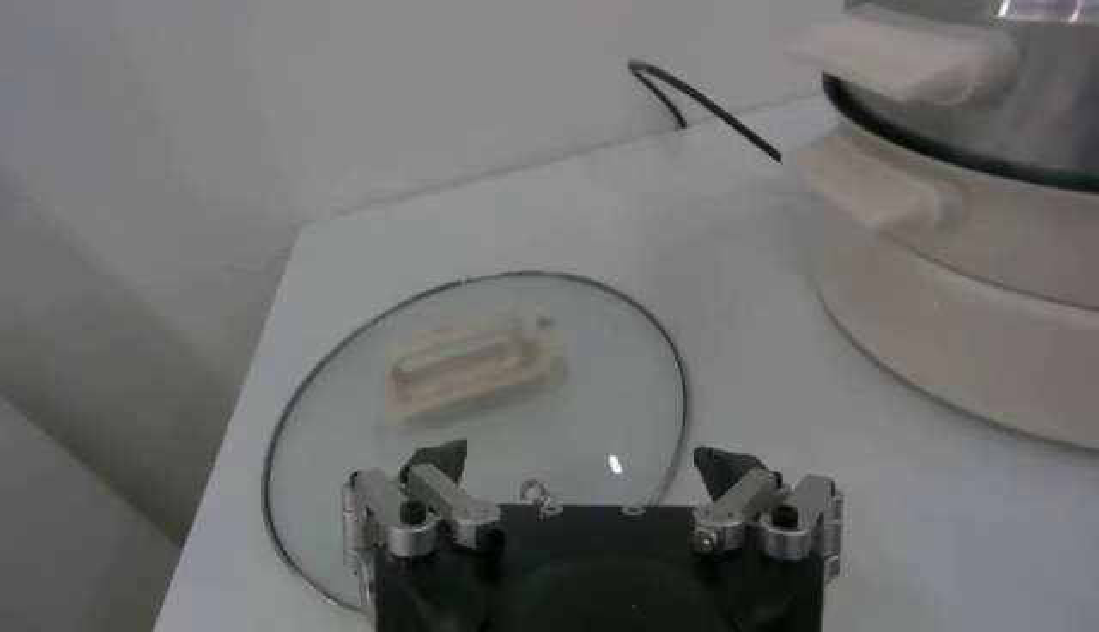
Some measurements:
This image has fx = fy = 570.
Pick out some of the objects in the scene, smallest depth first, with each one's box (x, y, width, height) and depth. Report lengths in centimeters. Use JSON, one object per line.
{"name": "glass lid", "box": [263, 271, 426, 339], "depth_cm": 37.4}
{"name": "black power cord", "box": [627, 60, 154, 103], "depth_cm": 53.4}

